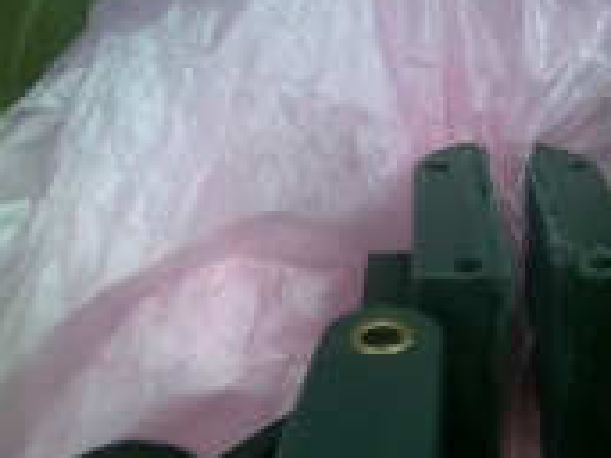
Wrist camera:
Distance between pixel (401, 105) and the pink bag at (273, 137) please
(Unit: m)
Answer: Around 0.020 m, point to point.
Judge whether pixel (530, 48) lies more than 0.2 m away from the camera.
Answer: nope
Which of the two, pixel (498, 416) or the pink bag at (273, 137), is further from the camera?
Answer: I think the pink bag at (273, 137).
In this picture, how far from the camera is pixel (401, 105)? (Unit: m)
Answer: About 0.116 m.
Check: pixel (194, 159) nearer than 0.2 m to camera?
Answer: yep
